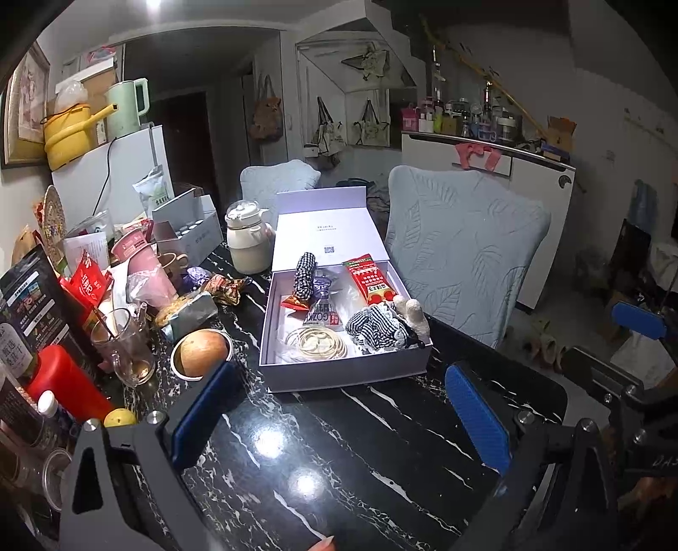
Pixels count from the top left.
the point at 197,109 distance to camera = 263.8 cm
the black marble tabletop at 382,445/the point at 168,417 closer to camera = the point at 168,417
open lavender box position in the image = 348,375
